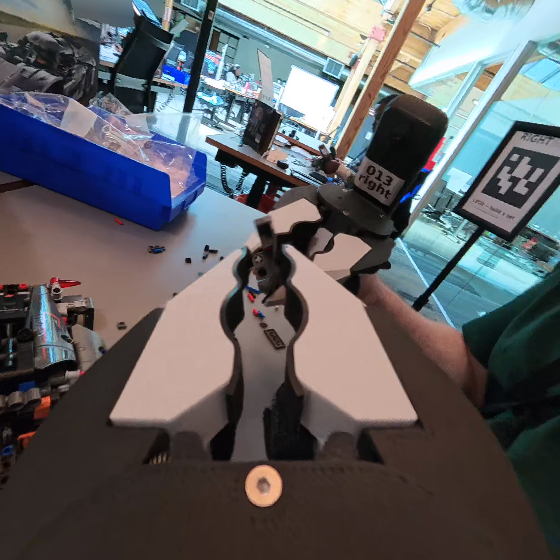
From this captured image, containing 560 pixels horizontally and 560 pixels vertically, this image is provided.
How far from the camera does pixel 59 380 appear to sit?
0.618ft

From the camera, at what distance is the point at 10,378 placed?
6.52 inches

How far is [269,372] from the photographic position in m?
0.338

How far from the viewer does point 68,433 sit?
0.191 feet

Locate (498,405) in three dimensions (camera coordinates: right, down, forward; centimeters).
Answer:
(24.8, 14.4, 35.3)

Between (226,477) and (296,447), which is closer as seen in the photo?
(226,477)

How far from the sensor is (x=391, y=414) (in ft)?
0.214

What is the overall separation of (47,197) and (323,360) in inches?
21.06

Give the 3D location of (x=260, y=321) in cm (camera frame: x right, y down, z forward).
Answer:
(-2.9, 5.8, 40.7)

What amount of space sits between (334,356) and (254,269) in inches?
3.22

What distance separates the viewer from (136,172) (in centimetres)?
42.4

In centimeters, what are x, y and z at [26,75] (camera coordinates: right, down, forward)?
(-40.5, -32.4, 45.3)

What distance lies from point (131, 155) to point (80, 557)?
0.485m

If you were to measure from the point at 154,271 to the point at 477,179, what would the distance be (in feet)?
3.668

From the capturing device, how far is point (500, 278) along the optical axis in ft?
13.735

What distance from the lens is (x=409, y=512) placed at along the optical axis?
0.047 m

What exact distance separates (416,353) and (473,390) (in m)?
0.394

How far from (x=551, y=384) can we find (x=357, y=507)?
0.366 metres

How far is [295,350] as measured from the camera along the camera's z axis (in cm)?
7.9
